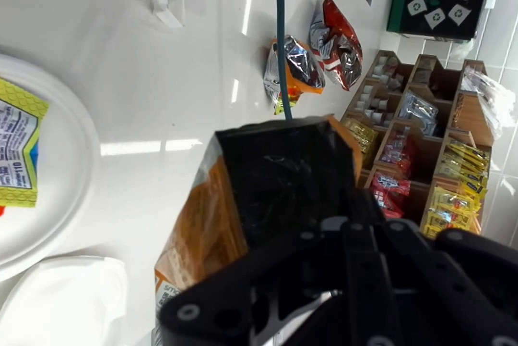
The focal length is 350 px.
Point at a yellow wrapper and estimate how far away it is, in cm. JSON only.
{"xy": [9, 143], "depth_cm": 22.6}
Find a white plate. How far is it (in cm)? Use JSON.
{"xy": [84, 192], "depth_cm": 28.4}
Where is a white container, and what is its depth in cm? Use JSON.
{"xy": [63, 303], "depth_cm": 29.4}
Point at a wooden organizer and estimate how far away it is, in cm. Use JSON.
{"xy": [413, 125], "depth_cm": 92.0}
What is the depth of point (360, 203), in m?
0.15
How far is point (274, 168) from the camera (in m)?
0.17
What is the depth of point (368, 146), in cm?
90.4
